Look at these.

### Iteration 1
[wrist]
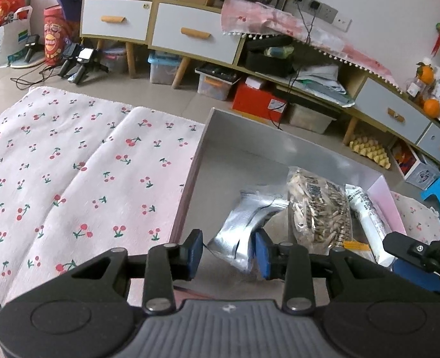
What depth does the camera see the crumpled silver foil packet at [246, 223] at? About 147 mm.
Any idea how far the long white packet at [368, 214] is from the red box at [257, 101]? About 839 mm.
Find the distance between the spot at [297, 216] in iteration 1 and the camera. About 208 mm.
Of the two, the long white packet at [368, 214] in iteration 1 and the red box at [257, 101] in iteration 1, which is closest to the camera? The long white packet.

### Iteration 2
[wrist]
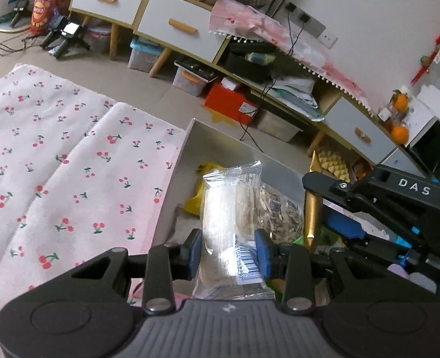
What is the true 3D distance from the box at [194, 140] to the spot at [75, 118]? About 155 mm.

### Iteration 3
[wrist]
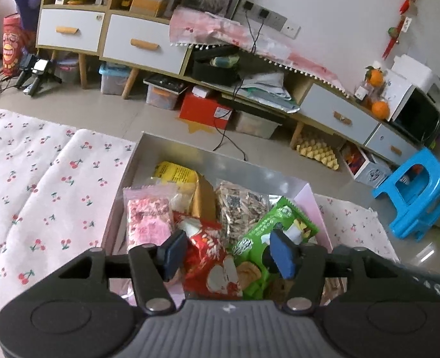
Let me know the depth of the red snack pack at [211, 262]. About 169 mm.
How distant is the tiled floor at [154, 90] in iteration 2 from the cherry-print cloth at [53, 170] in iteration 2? About 856 mm.
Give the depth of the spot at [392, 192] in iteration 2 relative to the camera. About 107 mm.
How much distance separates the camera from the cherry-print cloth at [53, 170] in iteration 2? About 195 mm.
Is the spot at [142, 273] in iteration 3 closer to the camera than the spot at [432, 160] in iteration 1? Yep.
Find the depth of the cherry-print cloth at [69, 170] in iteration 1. About 207 mm.
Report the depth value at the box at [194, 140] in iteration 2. About 286 mm.
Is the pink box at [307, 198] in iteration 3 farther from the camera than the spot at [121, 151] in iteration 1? Yep.
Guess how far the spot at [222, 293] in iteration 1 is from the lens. About 165 mm.
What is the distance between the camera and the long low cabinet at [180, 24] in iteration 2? About 789 mm.
